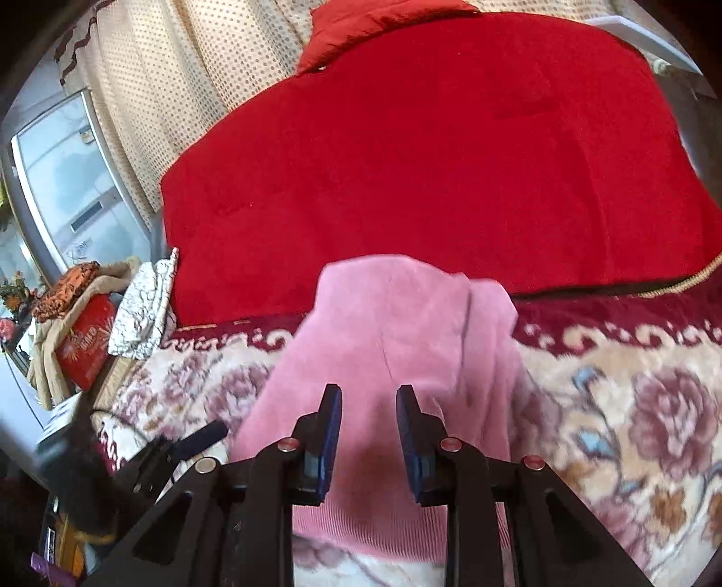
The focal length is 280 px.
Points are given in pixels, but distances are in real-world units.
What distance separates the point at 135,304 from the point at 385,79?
85.5 cm

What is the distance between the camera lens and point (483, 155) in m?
0.32

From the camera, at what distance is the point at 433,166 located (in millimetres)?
359

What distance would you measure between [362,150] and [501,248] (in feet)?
0.88

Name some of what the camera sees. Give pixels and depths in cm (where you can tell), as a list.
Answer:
- red quilt (429, 158): 35.8 cm
- pink corduroy garment (388, 343): 21.8 cm
- floral blanket (632, 407)

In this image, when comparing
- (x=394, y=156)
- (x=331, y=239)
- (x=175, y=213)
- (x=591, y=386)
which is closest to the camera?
(x=591, y=386)

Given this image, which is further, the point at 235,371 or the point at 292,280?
the point at 292,280

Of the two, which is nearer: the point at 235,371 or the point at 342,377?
the point at 342,377

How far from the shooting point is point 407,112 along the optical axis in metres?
0.35

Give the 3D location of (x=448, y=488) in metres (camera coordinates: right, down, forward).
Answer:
(0.022, 0.047, 0.063)

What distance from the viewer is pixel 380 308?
9.55 inches

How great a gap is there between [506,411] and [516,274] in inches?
8.52

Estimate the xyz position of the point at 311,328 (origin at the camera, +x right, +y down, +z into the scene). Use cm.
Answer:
(-5.2, 1.0, 26.2)

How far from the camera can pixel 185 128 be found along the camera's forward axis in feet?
2.21

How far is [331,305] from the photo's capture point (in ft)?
0.91

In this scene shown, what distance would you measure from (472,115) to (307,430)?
442mm

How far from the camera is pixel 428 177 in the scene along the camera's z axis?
14.41 inches

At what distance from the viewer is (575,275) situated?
0.29 meters
